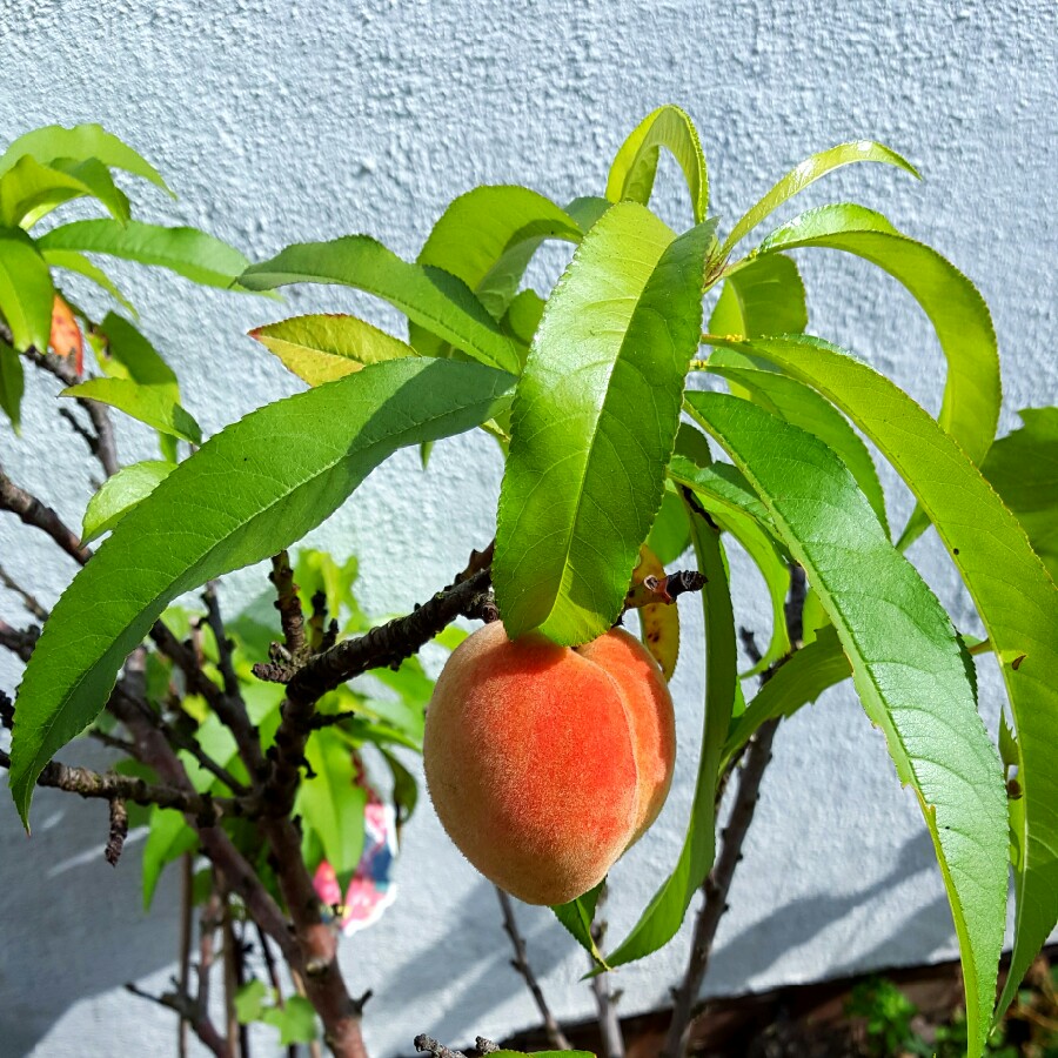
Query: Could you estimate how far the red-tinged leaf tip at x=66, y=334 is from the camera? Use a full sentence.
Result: Measured from the camera, the red-tinged leaf tip at x=66, y=334 is 0.463 m away.
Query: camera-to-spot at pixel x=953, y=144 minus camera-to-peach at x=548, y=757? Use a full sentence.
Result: With the peach at x=548, y=757 set to zero depth, the spot at pixel x=953, y=144 sits at 0.263 m.
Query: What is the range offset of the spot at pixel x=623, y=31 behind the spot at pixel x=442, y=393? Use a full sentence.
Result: The offset in depth of the spot at pixel x=623, y=31 relative to the spot at pixel x=442, y=393 is 0.229 m.
